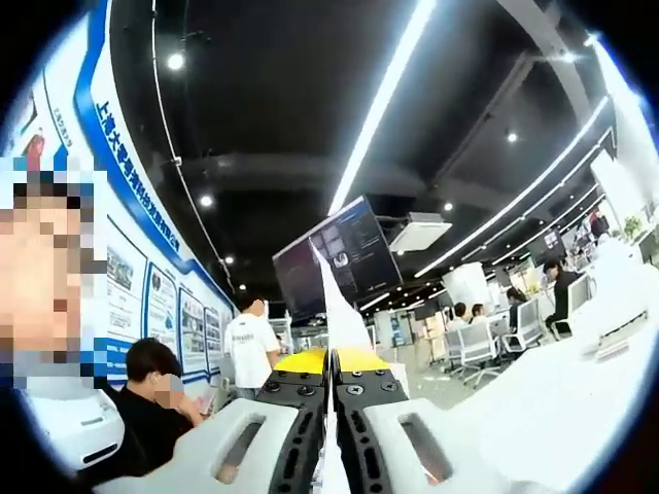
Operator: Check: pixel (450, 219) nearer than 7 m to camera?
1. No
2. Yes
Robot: 2
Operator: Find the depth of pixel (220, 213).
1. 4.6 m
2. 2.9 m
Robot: 2
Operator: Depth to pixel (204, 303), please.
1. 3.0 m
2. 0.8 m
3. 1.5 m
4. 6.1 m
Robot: 1
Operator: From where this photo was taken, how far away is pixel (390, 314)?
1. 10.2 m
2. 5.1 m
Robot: 2
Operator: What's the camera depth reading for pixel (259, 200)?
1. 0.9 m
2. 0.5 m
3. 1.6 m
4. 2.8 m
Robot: 4
